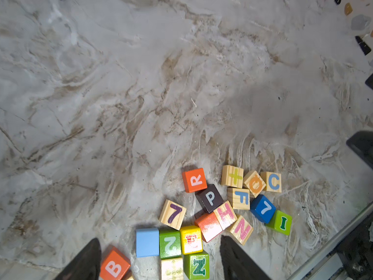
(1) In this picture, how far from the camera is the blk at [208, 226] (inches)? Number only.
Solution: 9.3
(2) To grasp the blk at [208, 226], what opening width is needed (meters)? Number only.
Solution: 0.028
